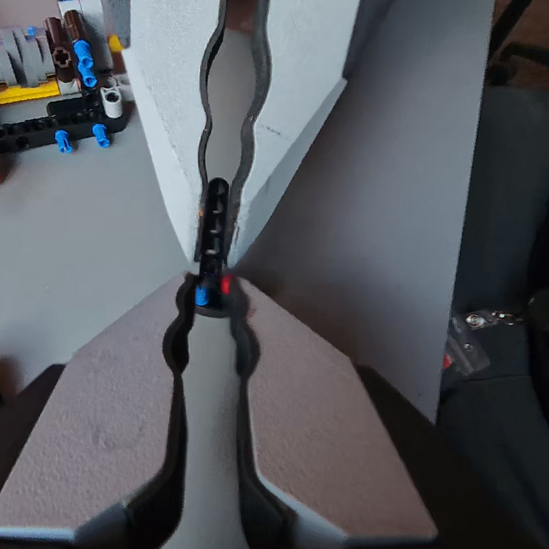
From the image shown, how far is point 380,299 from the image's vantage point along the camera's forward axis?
7.47 inches

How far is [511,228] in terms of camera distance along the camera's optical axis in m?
0.36

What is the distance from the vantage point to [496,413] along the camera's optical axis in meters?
0.31

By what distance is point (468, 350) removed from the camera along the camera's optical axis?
334 mm

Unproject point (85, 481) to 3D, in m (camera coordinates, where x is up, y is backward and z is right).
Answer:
(-0.033, -0.065, -0.030)

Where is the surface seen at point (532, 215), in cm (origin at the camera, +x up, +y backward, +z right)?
(3.8, -36.3, 18.3)

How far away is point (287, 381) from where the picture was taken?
90mm

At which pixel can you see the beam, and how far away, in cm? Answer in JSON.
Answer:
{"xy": [215, 218], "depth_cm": 15.2}

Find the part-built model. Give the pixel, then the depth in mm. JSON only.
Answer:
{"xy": [8, 87], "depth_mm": 189}

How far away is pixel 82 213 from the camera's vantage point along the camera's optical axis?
0.18 m

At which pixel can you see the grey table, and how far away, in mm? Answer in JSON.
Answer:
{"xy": [26, 308], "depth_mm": 159}

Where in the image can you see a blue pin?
(202,296)

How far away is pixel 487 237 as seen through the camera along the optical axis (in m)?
0.35

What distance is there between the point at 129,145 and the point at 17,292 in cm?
8.1

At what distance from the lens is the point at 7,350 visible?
15.1 centimetres
